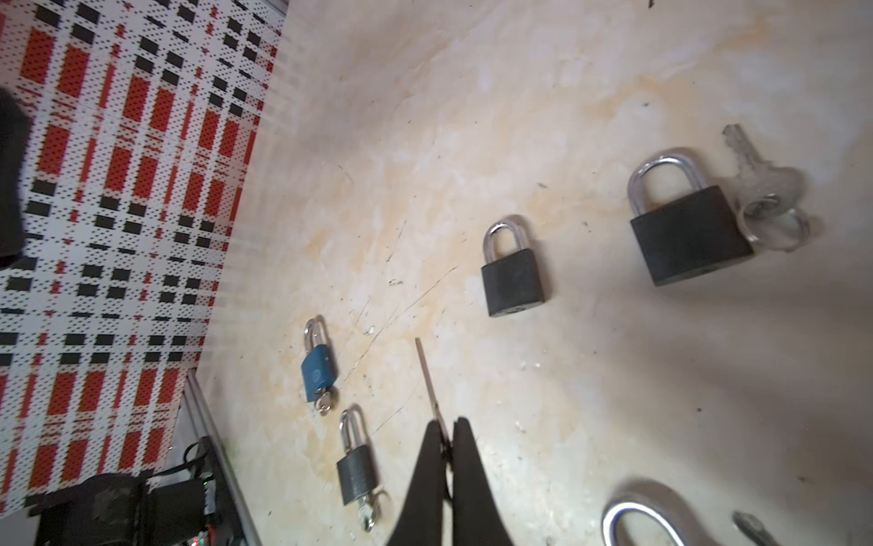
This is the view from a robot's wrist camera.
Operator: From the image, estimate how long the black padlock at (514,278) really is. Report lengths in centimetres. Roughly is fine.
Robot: approx. 5 centimetres
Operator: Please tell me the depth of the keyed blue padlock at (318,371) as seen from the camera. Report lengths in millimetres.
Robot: approx. 275 millimetres
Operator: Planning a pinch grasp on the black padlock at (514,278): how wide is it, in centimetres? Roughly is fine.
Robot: approx. 3 centimetres
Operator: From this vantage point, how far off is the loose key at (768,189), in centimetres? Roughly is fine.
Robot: approx. 11 centimetres
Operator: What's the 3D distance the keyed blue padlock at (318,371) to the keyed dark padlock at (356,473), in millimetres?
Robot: approx. 89 millimetres
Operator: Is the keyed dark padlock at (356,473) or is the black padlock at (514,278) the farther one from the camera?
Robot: the keyed dark padlock
